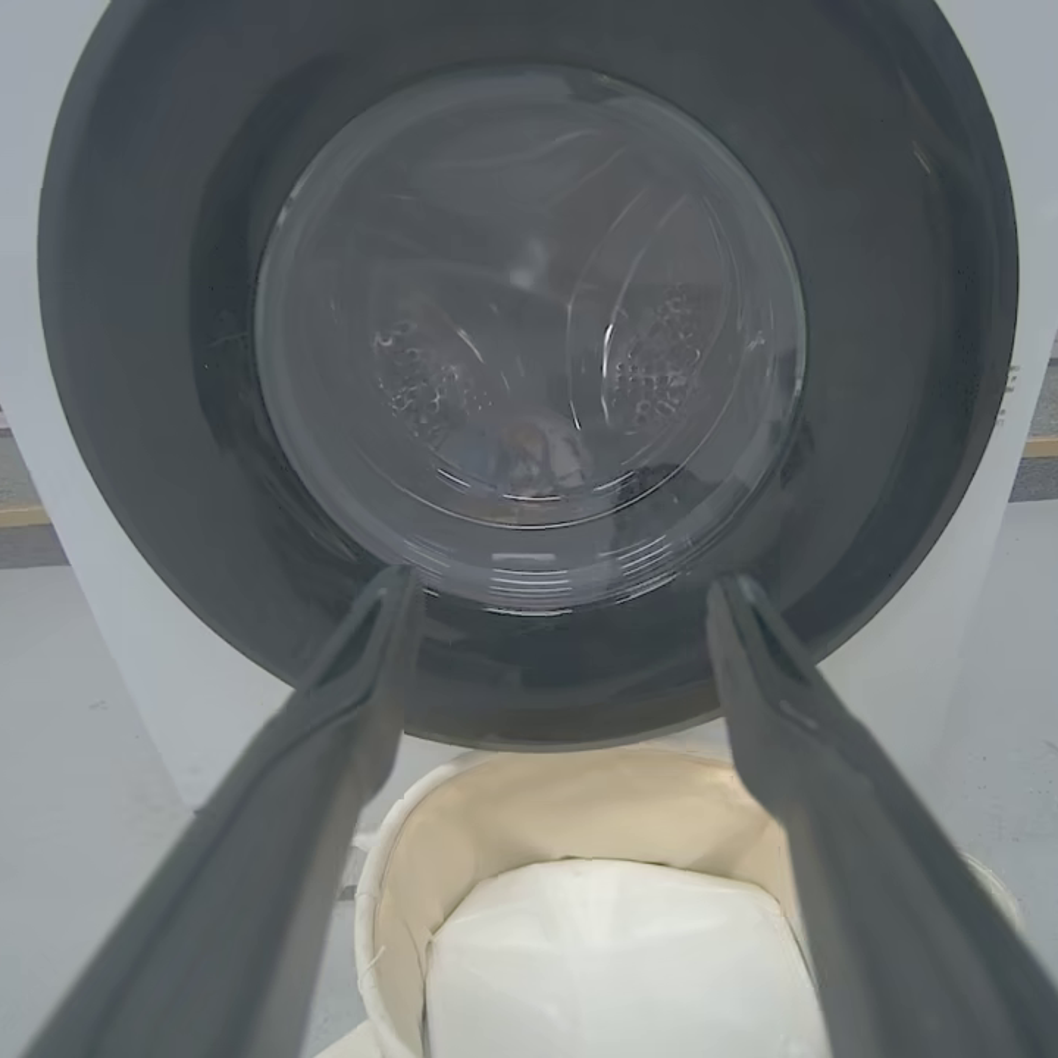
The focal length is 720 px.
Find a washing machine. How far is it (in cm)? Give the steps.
Location: (529, 299)
Edge pixels: (0, 402), (1033, 402)
Span in the image = 1033 - 0 = 1033 px
True span ~ 55.5 cm
Depth = focal length * true span / span in the image = 720 * 55.5 / 1033 = 38.7 cm
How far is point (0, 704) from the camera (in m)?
0.851
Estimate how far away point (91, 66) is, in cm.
27.8
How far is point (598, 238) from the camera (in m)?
0.367
